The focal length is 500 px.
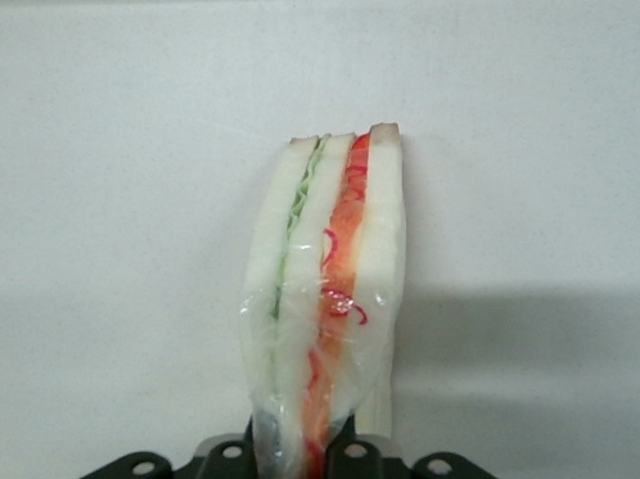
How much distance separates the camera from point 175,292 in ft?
0.74

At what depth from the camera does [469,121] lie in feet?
0.67

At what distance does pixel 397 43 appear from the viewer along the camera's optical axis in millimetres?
205

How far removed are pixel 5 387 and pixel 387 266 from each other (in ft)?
0.67

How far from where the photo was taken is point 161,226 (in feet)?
0.73

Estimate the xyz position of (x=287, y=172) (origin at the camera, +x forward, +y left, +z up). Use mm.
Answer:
(176, 11, 23)

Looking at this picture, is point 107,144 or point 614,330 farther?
point 107,144

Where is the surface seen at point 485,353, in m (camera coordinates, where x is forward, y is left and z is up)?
(0.208, -0.071, -0.049)

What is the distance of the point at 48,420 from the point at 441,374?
184mm

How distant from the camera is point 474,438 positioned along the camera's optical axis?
0.691 feet

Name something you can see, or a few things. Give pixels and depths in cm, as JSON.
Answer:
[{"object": "cream tray", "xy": [575, 131], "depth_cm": 19.8}, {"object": "sandwich", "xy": [324, 285], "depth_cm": 13.2}]

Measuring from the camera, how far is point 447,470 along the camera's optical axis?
105mm

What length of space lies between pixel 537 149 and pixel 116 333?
20.1 cm

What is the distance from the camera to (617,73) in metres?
0.20

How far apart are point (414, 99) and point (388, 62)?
0.02m

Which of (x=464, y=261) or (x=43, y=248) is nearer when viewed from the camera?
(x=464, y=261)

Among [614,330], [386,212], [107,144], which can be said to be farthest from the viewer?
[107,144]

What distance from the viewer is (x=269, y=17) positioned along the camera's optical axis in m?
0.21
